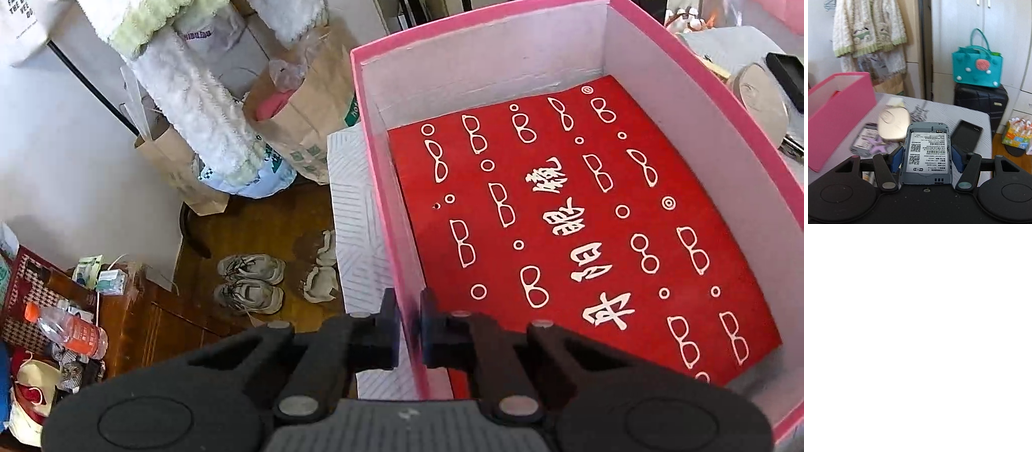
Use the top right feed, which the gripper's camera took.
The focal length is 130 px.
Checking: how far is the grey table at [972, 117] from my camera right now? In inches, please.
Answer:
12.9 inches, roughly.
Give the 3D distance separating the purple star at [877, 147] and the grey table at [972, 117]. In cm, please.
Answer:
Just about 24.9 centimeters.
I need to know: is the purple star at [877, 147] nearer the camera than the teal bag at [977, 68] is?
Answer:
Yes
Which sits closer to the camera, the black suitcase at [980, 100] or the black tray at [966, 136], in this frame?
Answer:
The nearer one is the black tray.
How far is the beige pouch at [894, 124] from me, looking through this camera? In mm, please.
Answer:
It's roughly 268 millimeters from the lens.
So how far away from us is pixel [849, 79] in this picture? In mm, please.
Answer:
It's about 375 millimeters away.
